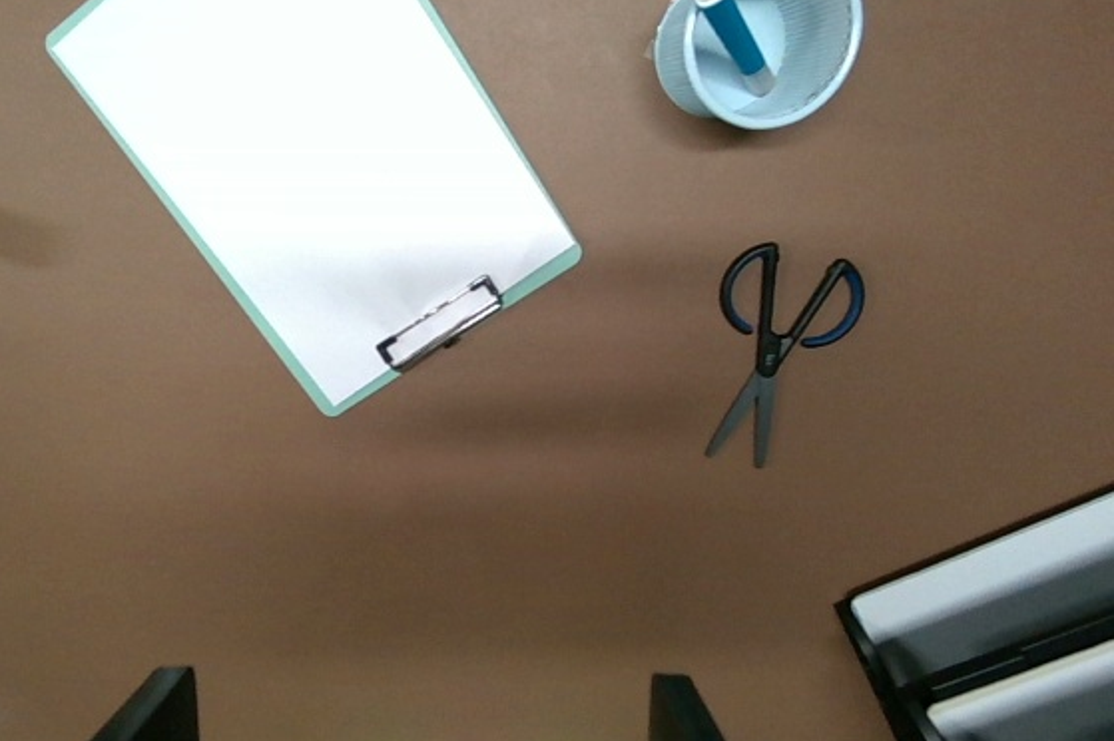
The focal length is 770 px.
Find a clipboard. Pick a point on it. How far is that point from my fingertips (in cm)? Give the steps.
Where the fingertips would meet: pixel (430, 692), depth: about 16.4 cm
Clipboard: pixel (279, 78), depth: about 49.6 cm
Forward = object depth - fingertip depth = 49.6 - 16.4 = 33.2 cm
Right of the fingertips: about -11.9 cm
Down from the fingertips: about -27.5 cm
Total distance = sqrt(forward^2 + right^2 + down^2) = sqrt(33.2^2 + (-11.9)^2 + (-27.5)^2) = 44.7 cm
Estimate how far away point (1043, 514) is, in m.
0.575
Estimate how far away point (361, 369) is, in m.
0.561
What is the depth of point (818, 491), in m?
0.580
